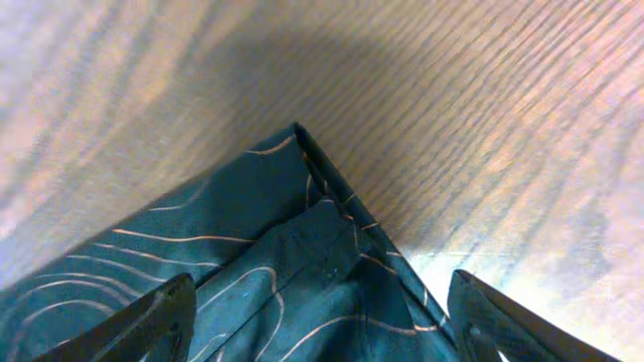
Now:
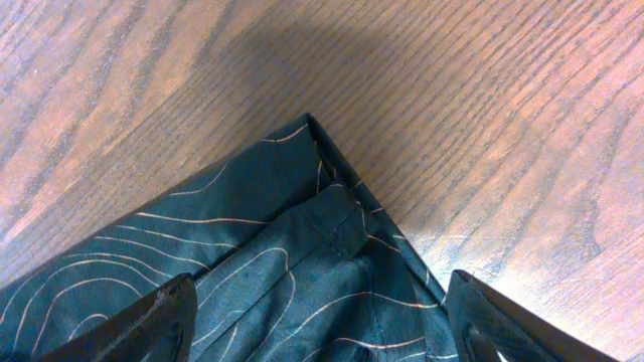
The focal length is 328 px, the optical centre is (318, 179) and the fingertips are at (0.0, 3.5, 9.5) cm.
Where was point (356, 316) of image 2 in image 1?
[349, 342]
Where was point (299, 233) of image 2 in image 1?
[287, 252]
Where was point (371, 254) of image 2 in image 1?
[365, 275]
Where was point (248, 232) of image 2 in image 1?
[232, 251]
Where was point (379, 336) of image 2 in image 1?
out of view
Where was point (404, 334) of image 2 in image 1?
[400, 360]
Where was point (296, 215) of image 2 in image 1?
[284, 233]
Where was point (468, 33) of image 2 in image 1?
[467, 36]
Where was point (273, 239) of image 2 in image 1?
[259, 258]
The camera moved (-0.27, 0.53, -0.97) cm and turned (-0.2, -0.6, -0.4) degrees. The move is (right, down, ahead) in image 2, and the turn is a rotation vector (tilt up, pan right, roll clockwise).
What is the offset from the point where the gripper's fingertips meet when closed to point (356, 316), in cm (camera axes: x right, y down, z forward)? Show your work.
In image 1: (349, 342)
Lens distortion: small
Without the rotation = (349, 342) rotated by (0.2, 0.6, 0.4) degrees = (351, 341)
Parallax in y = 341 - 316 = 25 px
Pixels from centre = 341 - 179 = 162 px
Depth = (focal length * move down - pixels from centre * move ahead) / parallax = (328 * 0.53 - 162 * (-0.97)) / 25 = (173.84 - (-157.14)) / 25 = 330.98 / 25 = 13.2 cm
Right of the camera = (x - centre x) * depth / focal length = (356 - 318) * 13.2 / 328 = 1.5 cm
Down from the camera = (y - centre y) * depth / focal length = (316 - 179) * 13.2 / 328 = 5.5 cm
From the fingertips = (right, down, depth) - fingertips = (1.5, 5.5, 13.2) - (0.0, 3.5, 9.5) = (1.5, 2.0, 3.7) cm
Would the fingertips close on that exact spot? no
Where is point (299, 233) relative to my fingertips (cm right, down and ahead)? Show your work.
In image 1: (287, 252)
Lens distortion: small
Without the rotation = (287, 252) rotated by (0.2, 0.6, 0.4) degrees = (290, 251)
Parallax in y = 251 - 233 = 18 px
Pixels from centre = 251 - 179 = 72 px
Depth = (focal length * move down - pixels from centre * move ahead) / parallax = (328 * 0.53 - 72 * (-0.97)) / 18 = (173.84 - (-69.84)) / 18 = 243.68 / 18 = 13.5 cm
Right of the camera = (x - centre x) * depth / focal length = (299 - 318) * 13.5 / 328 = -0.8 cm
Down from the camera = (y - centre y) * depth / focal length = (233 - 179) * 13.5 / 328 = 2.2 cm
From the fingertips = (right, down, depth) - fingertips = (-0.8, 2.2, 13.5) - (0.0, 3.5, 9.5) = (-0.8, -1.3, 4.0) cm
Would the fingertips close on that exact spot? no
